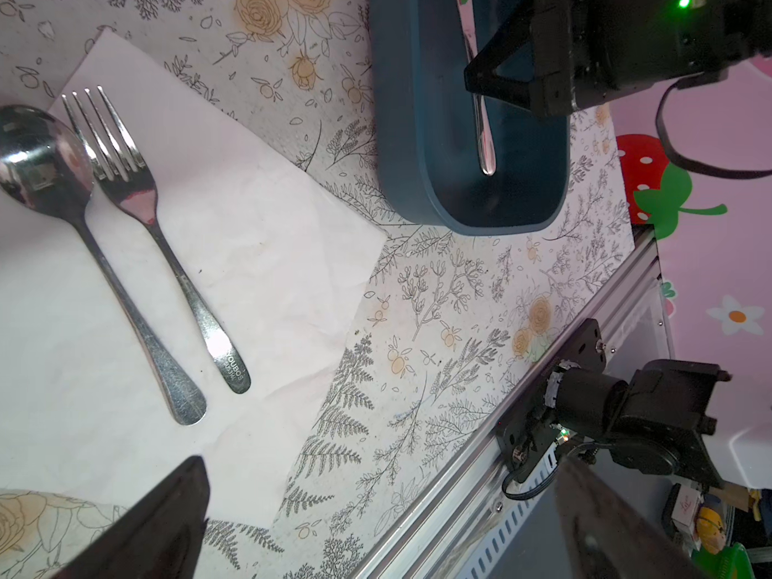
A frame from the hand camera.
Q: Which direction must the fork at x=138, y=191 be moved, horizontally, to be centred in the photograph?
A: right
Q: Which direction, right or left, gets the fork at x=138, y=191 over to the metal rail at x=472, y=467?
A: right
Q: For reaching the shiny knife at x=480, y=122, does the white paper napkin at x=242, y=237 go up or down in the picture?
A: up
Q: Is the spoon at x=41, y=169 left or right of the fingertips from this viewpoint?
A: left
